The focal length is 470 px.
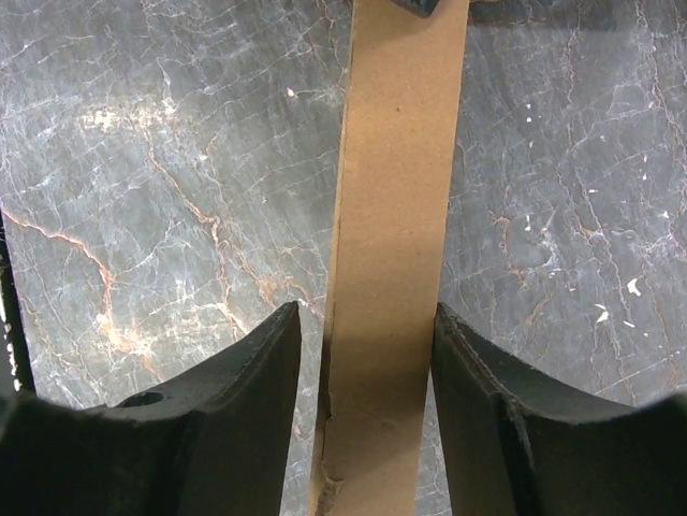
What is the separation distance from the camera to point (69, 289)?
0.855 feet

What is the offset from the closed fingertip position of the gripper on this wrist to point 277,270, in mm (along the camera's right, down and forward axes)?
(-43, -10, 112)

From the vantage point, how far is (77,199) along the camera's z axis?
255 mm

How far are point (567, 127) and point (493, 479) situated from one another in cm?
23.7

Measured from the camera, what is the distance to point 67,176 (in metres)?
0.253

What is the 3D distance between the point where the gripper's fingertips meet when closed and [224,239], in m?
0.134

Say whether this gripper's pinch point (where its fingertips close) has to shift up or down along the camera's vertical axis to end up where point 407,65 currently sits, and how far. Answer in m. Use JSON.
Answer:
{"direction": "up", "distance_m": 0.067}

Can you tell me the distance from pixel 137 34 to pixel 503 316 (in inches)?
9.89

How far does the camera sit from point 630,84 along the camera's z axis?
0.252 metres

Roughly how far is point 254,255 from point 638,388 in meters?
0.245

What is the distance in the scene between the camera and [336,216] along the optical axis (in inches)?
4.85

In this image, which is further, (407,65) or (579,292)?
(579,292)

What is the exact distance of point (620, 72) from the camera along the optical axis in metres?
0.251

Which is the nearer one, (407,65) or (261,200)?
(407,65)

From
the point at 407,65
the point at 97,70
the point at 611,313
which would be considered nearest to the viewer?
the point at 407,65

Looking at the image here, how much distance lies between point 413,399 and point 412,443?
0.043 ft

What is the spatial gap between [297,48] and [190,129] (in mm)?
71

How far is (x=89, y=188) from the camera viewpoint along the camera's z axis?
0.254 m

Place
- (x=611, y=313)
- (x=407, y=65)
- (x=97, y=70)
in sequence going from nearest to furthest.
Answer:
1. (x=407, y=65)
2. (x=97, y=70)
3. (x=611, y=313)

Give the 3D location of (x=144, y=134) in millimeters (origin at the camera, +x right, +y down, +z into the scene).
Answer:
(-105, -65, 251)

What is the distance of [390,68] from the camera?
11.8 centimetres

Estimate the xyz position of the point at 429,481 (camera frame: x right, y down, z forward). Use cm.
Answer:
(5.3, 13.6, 27.8)

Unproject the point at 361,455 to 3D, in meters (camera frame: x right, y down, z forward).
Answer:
(0.005, 0.055, 0.129)

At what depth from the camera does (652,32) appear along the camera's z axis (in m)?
0.249

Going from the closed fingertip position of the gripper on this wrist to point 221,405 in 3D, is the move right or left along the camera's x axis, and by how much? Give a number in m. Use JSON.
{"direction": "left", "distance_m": 0.025}

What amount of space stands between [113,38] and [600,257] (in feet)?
0.962
